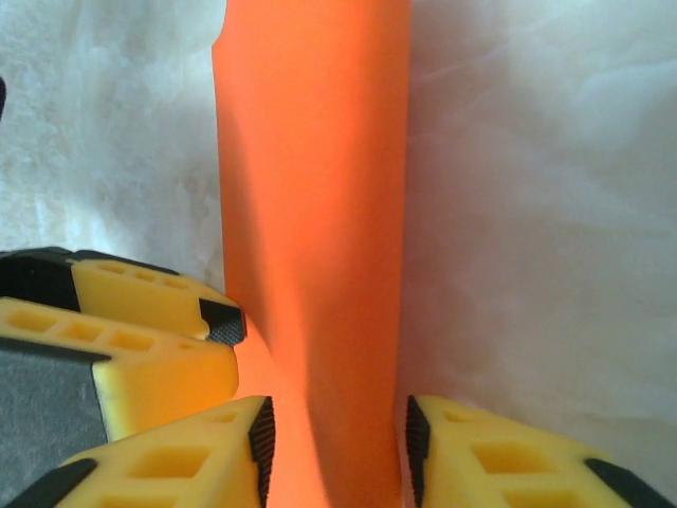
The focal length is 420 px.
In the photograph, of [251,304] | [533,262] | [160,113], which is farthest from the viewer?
[160,113]

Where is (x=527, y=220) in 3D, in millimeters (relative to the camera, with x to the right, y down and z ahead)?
(40, -8, 88)

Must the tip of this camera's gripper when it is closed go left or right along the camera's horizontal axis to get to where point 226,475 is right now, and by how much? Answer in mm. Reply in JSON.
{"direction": "left", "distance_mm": 18}

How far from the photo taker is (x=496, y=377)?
3.83 inches

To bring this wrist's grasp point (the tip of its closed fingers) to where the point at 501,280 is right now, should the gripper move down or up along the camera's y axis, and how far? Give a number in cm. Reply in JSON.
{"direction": "up", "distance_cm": 3.0}

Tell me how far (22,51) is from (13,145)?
3.33 inches

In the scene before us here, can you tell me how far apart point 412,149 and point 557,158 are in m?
0.034

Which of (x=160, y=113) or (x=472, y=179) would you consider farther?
(x=160, y=113)

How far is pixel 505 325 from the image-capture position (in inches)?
3.71

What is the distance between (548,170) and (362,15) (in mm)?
52

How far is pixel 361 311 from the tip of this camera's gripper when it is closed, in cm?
2.5

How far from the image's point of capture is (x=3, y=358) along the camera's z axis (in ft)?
0.284

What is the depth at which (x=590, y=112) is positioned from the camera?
0.078 meters

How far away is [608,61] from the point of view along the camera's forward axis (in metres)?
0.075

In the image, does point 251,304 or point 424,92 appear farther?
point 251,304

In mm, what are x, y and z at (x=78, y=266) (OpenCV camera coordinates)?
(-92, 3, 146)

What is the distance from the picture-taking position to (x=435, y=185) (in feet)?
0.331

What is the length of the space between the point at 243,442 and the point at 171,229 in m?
0.134

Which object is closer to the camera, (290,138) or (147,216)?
(290,138)

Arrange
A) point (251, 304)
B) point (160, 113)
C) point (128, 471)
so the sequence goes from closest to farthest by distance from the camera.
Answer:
point (128, 471) < point (251, 304) < point (160, 113)

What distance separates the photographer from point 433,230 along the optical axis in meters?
0.103

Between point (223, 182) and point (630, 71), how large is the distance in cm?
12.5

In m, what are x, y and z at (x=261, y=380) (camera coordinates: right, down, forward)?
(-0.027, 0.042, 0.144)

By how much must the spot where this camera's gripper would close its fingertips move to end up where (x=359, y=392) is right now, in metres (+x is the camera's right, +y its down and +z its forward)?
(0.004, -0.002, 0.010)

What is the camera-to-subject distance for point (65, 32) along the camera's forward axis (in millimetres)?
239

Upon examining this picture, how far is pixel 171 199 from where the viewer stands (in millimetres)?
184

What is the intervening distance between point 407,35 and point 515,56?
24 millimetres
